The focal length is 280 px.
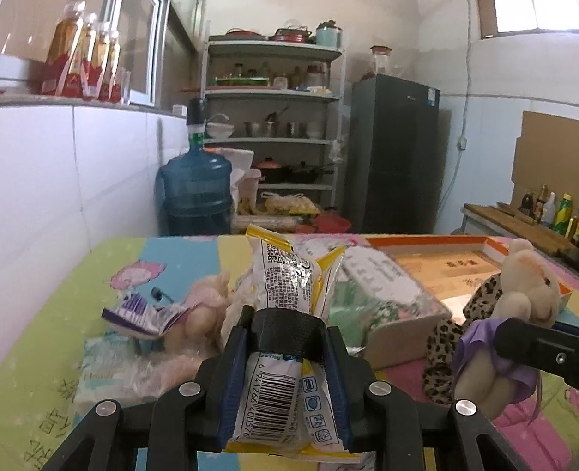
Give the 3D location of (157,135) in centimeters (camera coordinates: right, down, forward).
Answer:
(-46.9, -36.6, 90.4)

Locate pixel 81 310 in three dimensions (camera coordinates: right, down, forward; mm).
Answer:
(-250, 83, 265)

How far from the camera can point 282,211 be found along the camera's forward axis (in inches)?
60.43

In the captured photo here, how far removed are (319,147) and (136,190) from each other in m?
1.86

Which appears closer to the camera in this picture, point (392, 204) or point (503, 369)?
point (503, 369)

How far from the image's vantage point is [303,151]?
2.33m

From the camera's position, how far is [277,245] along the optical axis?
0.14 m

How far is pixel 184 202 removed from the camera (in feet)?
3.23

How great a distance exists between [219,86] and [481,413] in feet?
6.90

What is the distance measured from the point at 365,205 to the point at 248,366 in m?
2.06

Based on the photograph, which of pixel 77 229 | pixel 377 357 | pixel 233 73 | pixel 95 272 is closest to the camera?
pixel 377 357

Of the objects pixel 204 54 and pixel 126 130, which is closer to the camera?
pixel 126 130

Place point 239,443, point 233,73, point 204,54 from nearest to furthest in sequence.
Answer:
1. point 239,443
2. point 204,54
3. point 233,73

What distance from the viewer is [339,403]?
0.08 metres

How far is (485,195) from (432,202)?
542 mm

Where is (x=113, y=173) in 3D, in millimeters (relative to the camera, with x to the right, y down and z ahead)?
(-403, -151, 557)

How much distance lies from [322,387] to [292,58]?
247.7 cm

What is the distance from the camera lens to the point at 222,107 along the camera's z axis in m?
2.09

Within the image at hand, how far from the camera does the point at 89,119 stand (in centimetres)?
41.7

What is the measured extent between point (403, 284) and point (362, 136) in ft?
6.65

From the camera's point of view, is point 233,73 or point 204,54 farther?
point 233,73

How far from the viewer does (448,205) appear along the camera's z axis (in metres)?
2.08

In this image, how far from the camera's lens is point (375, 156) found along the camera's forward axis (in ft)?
6.35
